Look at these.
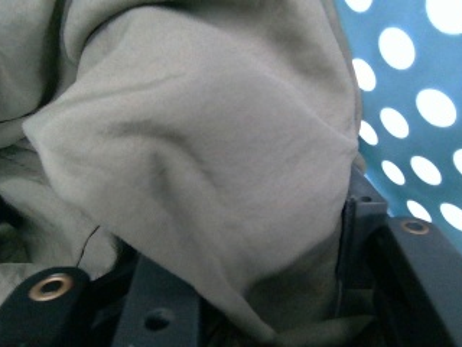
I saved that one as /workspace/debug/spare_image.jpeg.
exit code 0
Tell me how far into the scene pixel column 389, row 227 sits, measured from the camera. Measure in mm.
71
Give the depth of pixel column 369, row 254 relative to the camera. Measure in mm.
77
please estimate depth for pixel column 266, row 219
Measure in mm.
71
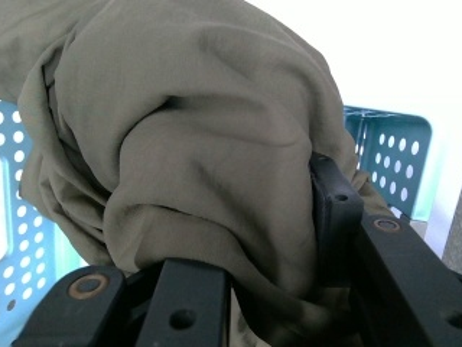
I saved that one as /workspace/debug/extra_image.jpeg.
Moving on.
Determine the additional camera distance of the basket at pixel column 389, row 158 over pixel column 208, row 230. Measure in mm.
142
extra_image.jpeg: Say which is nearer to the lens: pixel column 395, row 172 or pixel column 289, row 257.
pixel column 289, row 257
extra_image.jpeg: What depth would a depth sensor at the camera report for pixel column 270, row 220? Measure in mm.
74
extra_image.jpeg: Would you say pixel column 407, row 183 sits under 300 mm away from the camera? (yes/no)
yes
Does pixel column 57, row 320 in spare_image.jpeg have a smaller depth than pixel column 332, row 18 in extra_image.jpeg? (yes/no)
yes
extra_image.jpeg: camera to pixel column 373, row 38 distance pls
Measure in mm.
234
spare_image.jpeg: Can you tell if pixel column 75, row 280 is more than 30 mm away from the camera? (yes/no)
yes
